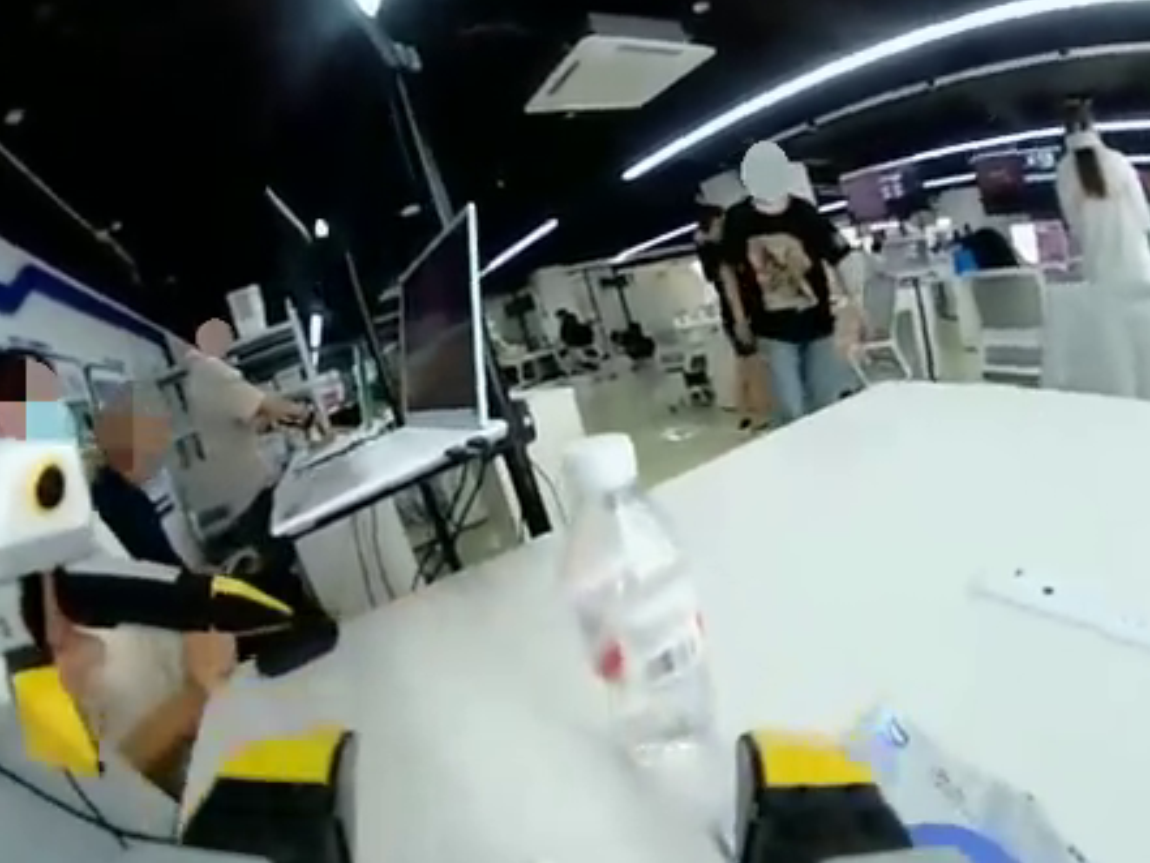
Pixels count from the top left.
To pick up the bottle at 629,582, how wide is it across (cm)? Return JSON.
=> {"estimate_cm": 5.4}
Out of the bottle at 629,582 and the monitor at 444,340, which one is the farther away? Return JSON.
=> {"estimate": "monitor"}
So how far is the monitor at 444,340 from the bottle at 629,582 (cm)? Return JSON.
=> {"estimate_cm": 48.9}
